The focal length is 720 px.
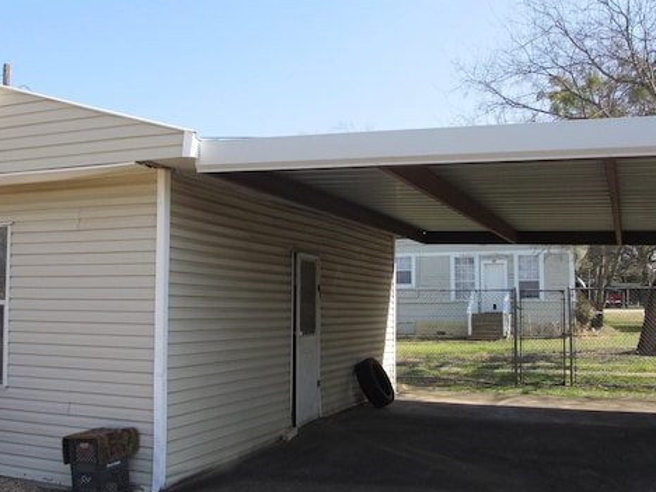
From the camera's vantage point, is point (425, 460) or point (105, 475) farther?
point (425, 460)

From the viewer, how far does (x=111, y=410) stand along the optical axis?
588cm

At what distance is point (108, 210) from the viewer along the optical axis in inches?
239

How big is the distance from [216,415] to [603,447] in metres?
4.06

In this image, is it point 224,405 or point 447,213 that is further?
point 447,213

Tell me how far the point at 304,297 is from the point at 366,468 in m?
2.50

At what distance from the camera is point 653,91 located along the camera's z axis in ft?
51.3

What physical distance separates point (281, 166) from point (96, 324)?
2.13 m

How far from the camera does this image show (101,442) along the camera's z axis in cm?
533

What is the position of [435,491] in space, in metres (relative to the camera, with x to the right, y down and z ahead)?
(0.86, 1.98, 5.85)

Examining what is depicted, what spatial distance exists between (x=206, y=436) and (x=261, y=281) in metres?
1.80

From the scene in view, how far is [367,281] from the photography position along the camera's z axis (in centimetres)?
1063

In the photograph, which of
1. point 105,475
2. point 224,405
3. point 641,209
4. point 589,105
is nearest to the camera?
point 105,475

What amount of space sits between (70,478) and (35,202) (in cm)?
240

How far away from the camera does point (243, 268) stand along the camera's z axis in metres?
7.09

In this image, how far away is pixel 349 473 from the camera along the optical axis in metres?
6.45

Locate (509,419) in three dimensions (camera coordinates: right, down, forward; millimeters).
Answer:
(2288, 2192, 9171)

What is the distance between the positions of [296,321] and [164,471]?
289cm

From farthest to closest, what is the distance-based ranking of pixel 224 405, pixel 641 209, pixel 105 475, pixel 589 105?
1. pixel 589 105
2. pixel 641 209
3. pixel 224 405
4. pixel 105 475

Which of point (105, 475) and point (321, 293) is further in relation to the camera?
point (321, 293)

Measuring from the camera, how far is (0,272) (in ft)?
21.5

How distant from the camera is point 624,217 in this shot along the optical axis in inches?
356

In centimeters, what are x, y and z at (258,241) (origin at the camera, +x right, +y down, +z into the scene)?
(-72, -4, 745)
